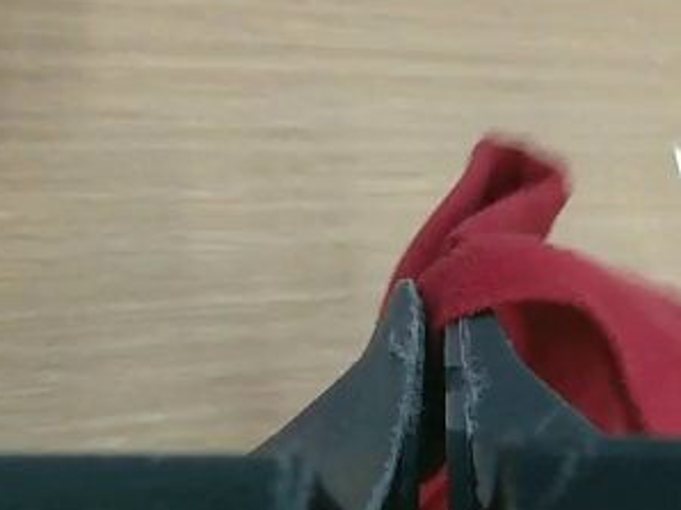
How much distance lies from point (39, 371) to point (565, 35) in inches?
18.00

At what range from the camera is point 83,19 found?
624mm

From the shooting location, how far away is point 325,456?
0.083m

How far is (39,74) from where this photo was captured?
1.986ft

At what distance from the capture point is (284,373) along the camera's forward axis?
572 millimetres

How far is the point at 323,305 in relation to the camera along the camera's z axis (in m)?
0.591

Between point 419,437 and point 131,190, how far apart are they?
0.527m

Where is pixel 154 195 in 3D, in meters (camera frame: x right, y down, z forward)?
(-0.117, -0.039, 0.593)

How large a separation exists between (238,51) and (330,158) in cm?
10.1

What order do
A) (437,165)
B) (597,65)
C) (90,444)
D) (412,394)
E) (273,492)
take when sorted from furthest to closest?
(597,65) → (437,165) → (90,444) → (412,394) → (273,492)

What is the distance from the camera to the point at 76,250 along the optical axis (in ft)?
1.878

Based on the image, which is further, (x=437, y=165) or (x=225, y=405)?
(x=437, y=165)

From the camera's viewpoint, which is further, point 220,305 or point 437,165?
point 437,165

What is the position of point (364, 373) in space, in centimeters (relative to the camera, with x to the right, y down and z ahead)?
(0.3, 1.4, 10.8)

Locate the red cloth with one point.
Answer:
(622,346)

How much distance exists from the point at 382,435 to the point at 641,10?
0.727 meters

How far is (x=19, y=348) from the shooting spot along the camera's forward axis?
548 mm

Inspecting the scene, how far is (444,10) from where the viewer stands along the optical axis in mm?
688
